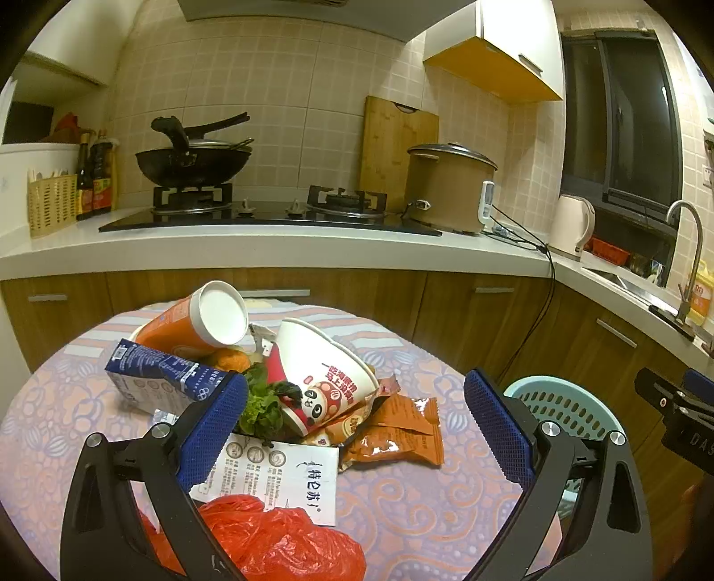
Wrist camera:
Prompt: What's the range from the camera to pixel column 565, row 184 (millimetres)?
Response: Maybe 1022 millimetres.

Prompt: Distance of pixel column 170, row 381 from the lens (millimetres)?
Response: About 163 millimetres from the camera.

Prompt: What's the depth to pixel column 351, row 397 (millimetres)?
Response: 201 millimetres or so.

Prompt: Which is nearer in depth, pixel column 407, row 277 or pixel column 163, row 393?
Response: pixel column 163, row 393

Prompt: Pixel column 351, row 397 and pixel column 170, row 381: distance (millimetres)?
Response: roughly 141 millimetres

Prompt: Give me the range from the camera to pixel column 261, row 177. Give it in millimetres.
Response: I'd say 838 millimetres.

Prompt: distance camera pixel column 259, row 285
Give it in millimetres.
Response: 417 millimetres or so.

